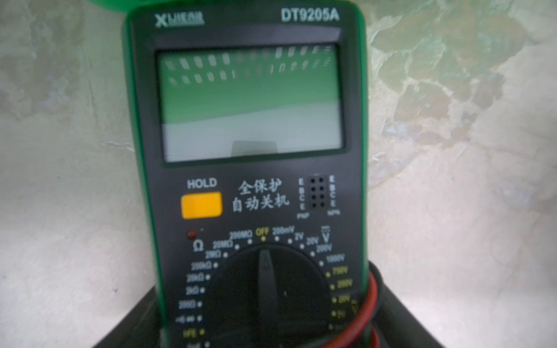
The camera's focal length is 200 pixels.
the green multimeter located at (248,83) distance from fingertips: 84 mm
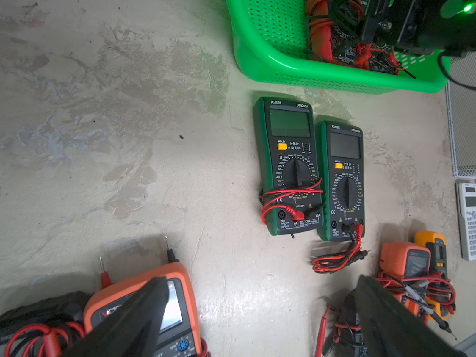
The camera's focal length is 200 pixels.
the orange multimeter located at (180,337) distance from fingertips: 143 mm
